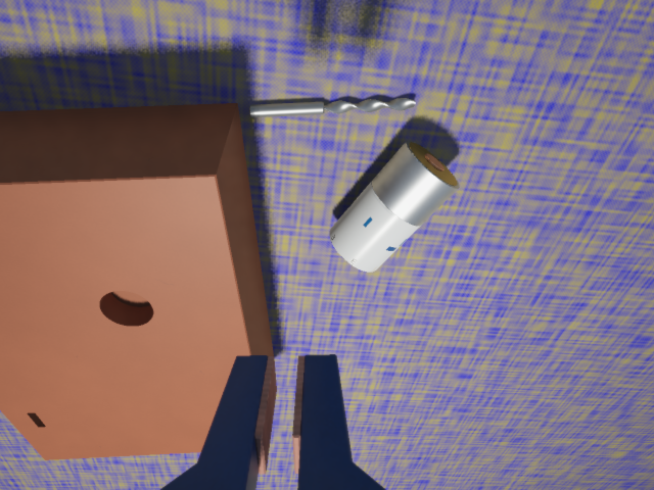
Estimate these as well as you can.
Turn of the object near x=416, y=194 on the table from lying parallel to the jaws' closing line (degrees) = 54
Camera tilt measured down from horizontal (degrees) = 51
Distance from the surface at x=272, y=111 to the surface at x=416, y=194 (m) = 0.075
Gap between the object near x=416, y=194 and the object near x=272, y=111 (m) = 0.014
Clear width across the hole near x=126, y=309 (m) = 0.022
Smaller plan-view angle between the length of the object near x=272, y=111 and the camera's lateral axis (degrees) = 1
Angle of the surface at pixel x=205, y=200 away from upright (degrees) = 90
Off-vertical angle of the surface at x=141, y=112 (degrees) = 0
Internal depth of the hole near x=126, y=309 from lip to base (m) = 0.012
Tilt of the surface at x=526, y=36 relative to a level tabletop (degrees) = 0
